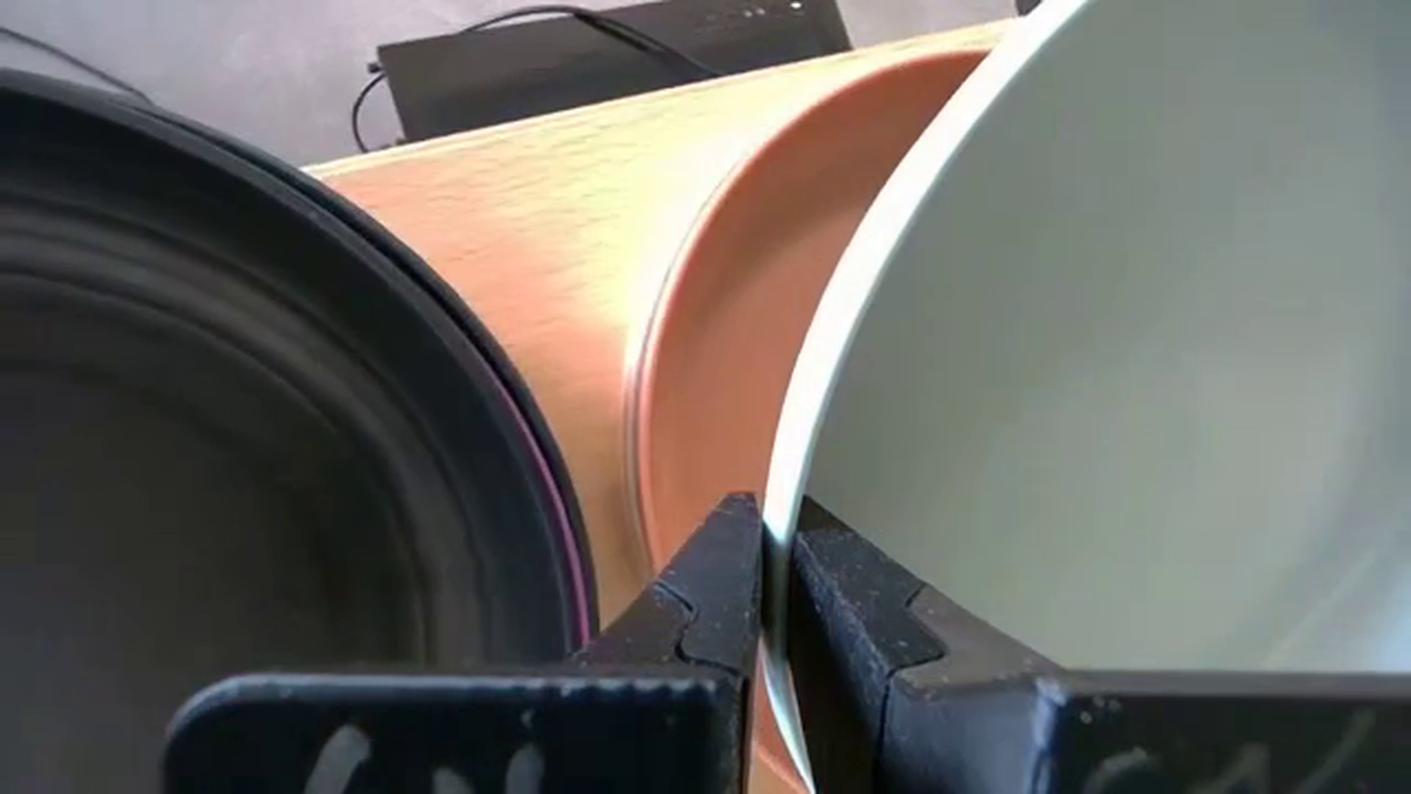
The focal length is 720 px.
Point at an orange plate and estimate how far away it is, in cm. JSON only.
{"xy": [761, 252], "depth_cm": 17.5}
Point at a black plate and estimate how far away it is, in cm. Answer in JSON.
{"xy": [287, 497], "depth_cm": 13.6}
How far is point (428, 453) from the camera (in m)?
0.135
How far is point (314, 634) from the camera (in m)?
0.141
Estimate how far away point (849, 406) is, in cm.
9.8
